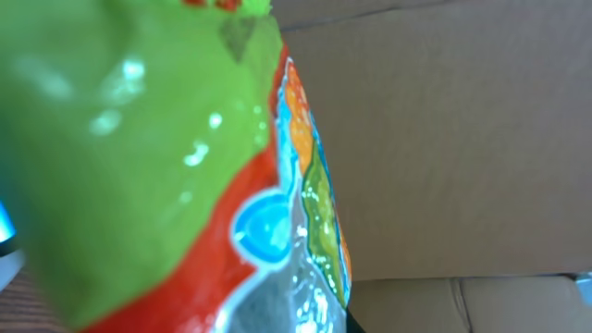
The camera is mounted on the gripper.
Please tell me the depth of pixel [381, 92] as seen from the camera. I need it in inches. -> 10.1 inches.
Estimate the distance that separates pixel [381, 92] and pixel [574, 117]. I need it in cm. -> 18.9 centimeters.
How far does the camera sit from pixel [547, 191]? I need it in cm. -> 39.0 centimeters.
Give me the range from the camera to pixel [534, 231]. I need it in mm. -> 494 millimeters.
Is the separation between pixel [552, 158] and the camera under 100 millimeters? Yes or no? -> No.
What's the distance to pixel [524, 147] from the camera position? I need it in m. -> 0.316 meters.
